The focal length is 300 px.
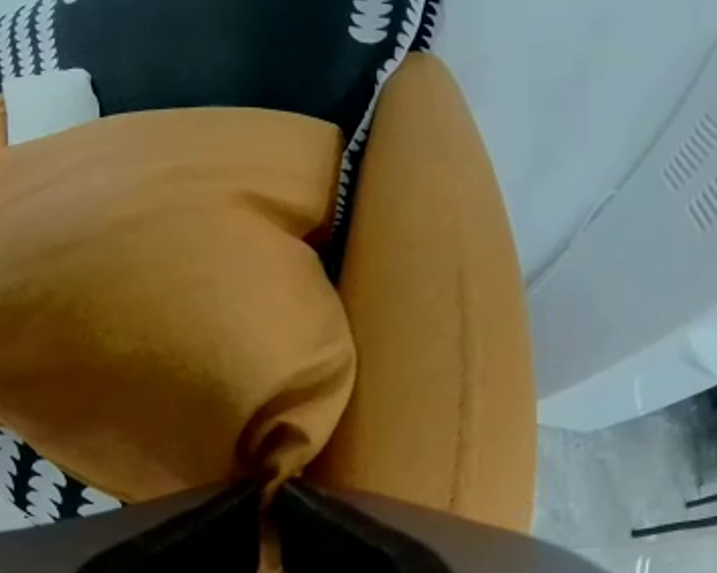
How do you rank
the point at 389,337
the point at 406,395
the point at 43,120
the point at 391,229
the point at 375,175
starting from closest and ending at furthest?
the point at 406,395 < the point at 389,337 < the point at 391,229 < the point at 375,175 < the point at 43,120

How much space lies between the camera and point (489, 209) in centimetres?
18.8

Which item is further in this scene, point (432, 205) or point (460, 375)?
point (432, 205)

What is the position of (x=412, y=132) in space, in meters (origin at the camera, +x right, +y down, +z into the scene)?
(0.046, -0.122, 0.242)

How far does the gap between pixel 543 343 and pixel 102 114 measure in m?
0.964

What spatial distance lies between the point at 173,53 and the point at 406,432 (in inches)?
21.19

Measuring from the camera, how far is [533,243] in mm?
695

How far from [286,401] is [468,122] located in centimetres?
28.7

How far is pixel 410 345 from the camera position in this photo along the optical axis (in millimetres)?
129

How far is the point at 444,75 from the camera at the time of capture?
347mm

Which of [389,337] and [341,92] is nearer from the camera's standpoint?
[389,337]

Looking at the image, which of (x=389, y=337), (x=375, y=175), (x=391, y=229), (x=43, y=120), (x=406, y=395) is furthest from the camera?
(x=43, y=120)

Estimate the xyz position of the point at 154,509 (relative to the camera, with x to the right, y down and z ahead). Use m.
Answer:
(-0.052, 0.061, 0.057)

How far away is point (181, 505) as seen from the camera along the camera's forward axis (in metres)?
0.062

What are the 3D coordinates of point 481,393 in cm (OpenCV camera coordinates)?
(4.9, 4.0, 11.5)

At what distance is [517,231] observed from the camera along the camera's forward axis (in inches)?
26.76

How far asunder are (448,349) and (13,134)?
0.725 meters

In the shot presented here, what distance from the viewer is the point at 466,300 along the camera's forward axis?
0.142 metres

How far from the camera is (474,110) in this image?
1.624ft

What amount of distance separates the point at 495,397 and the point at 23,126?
72.3 cm

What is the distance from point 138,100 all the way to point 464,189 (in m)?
0.505

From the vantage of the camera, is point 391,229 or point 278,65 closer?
point 391,229

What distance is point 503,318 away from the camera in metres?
0.141
